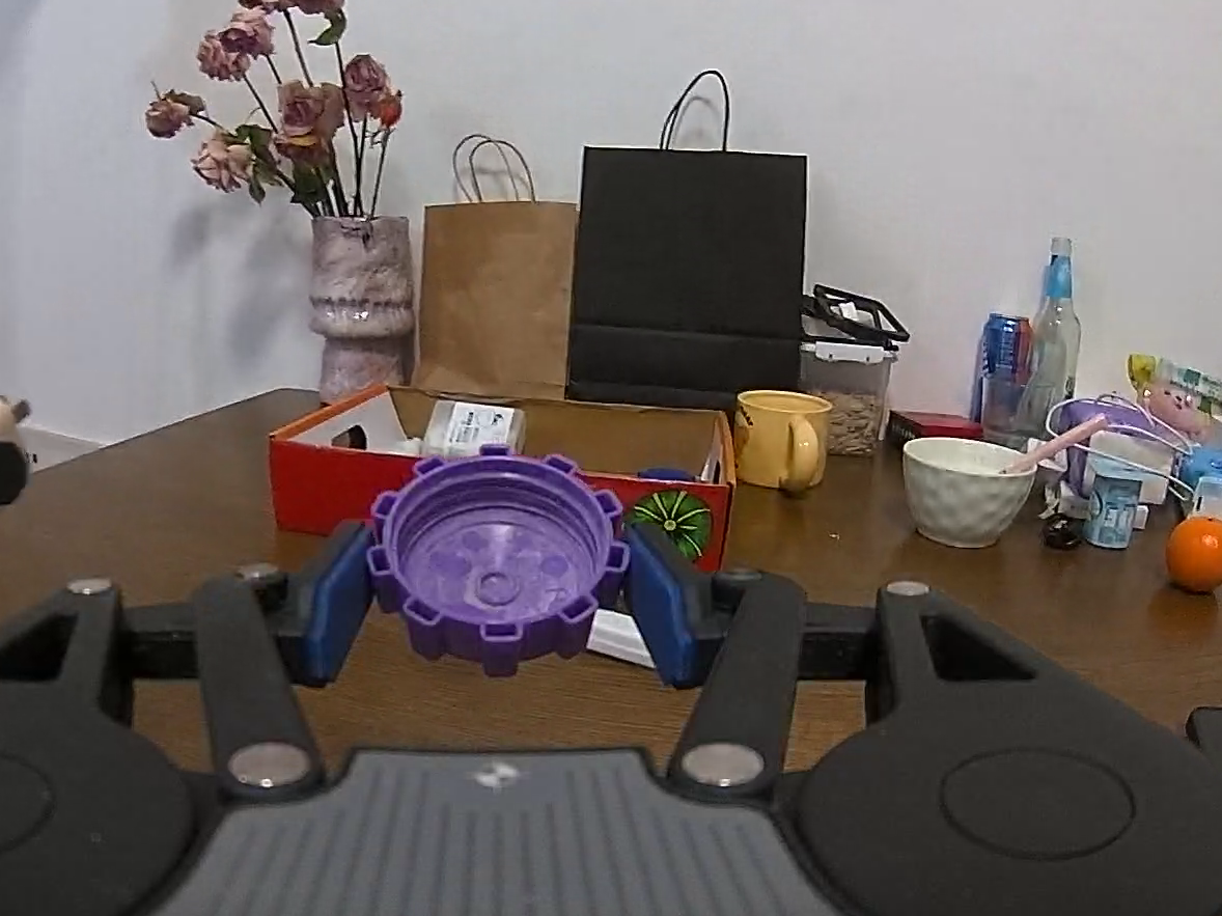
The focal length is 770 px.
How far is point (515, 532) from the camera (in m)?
0.14
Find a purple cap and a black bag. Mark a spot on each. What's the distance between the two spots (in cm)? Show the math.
Purple cap: pixel (499, 563), depth ≈ 13.5 cm
Black bag: pixel (691, 273), depth ≈ 82.2 cm
Gap in the image plane ≈ 24.3 cm
Depth gap = 82.2 − 13.5 = 68.7 cm
Distance = √(gap in the image plane² + depth gap²) = √(24.3² + 68.7²) = 72.9 cm
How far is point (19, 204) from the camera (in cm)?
126.2
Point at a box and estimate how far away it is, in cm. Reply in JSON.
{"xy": [334, 487], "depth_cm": 54.1}
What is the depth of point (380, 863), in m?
0.04
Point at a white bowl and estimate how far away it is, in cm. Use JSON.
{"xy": [966, 491], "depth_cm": 50.9}
